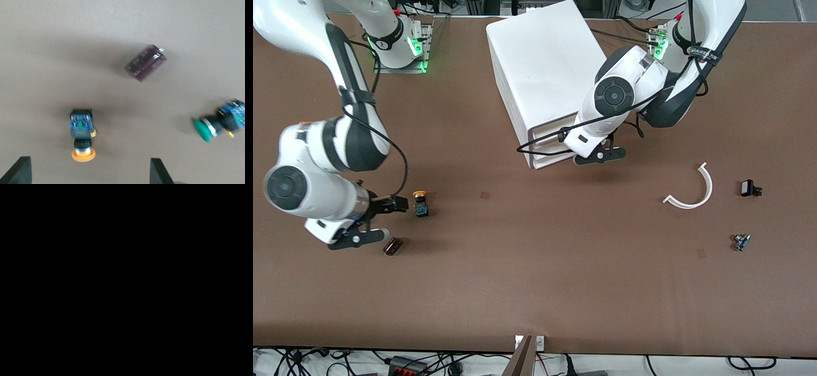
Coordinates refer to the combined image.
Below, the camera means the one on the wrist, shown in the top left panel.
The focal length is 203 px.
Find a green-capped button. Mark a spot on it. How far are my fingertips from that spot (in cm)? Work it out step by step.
Where the fingertips would meet: pixel (92, 162), depth ~ 16.4 cm
Green-capped button: pixel (221, 121), depth ~ 30.9 cm
Forward = object depth - fingertip depth = 30.9 - 16.4 = 14.5 cm
Right of the fingertips ~ 18.9 cm
Down from the fingertips ~ -0.8 cm
Distance = sqrt(forward**2 + right**2 + down**2) = sqrt(14.5**2 + 18.9**2 + (-0.8)**2) = 23.8 cm
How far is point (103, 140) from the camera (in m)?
0.352
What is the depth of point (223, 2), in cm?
28.5
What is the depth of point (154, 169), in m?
0.130
